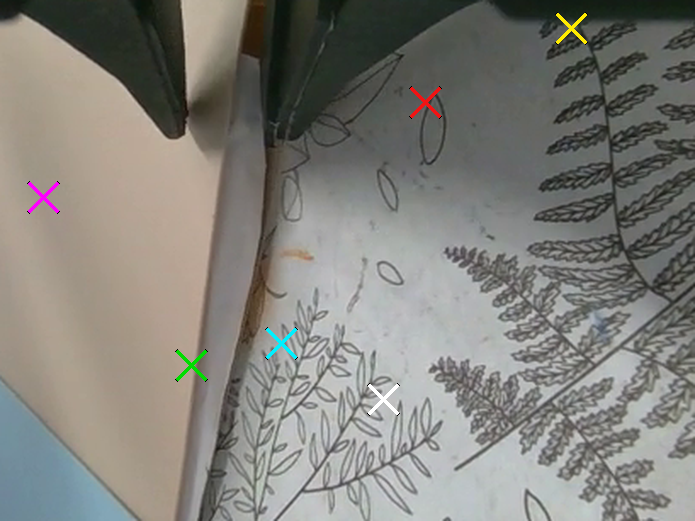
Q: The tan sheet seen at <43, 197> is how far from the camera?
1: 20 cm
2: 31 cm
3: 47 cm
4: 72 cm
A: 1
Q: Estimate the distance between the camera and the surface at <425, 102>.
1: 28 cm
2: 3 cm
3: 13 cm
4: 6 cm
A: 3
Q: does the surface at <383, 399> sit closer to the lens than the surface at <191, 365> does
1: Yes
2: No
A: 1
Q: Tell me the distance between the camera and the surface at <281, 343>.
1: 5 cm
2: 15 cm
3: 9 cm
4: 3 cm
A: 2
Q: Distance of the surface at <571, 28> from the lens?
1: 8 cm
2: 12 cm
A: 2
